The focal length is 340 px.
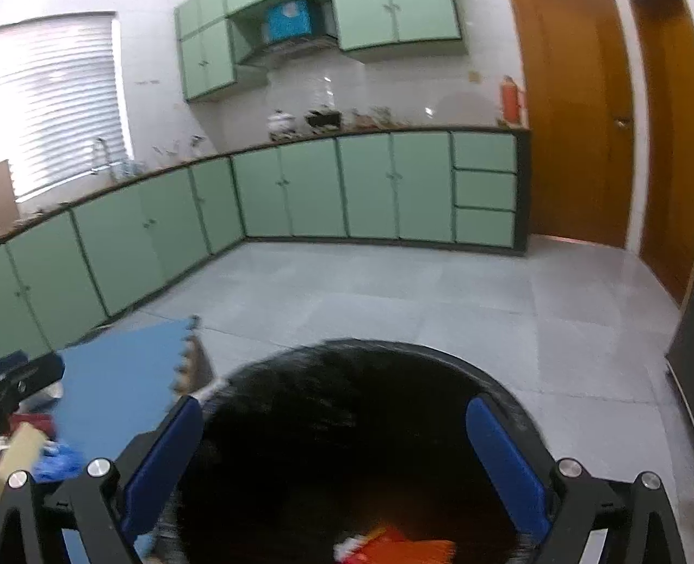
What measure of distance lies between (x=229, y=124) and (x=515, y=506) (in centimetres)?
331.0

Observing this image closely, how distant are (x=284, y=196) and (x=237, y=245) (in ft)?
2.008

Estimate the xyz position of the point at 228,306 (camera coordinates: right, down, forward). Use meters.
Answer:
(-0.600, 0.118, 1.613)

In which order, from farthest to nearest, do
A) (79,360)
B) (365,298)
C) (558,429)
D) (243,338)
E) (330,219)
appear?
1. (330,219)
2. (365,298)
3. (243,338)
4. (558,429)
5. (79,360)

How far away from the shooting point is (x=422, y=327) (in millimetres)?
1273

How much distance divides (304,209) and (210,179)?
72.8 centimetres

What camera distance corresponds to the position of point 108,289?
5.069 feet

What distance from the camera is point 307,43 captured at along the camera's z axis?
1.816m

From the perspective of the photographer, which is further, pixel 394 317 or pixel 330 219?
pixel 330 219

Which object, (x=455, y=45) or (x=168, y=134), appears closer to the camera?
(x=455, y=45)

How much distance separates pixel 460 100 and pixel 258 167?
1.515 meters

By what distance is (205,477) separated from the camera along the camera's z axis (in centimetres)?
25.8

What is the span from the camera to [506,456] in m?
0.076

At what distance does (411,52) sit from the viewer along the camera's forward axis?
5.935ft

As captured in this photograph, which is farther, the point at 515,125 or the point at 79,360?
the point at 515,125

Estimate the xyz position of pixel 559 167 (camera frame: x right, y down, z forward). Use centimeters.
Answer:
(145.7, -81.6, 186.1)

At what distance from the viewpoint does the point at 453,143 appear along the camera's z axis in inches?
65.93

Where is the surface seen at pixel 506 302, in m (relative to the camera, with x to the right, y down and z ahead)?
(0.705, 0.079, 1.361)

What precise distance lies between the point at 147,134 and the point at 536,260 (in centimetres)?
287.4

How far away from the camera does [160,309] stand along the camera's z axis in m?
1.687

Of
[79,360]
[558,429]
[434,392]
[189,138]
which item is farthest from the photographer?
[189,138]

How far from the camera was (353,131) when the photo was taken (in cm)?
190.2

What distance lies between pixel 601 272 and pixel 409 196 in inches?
49.01
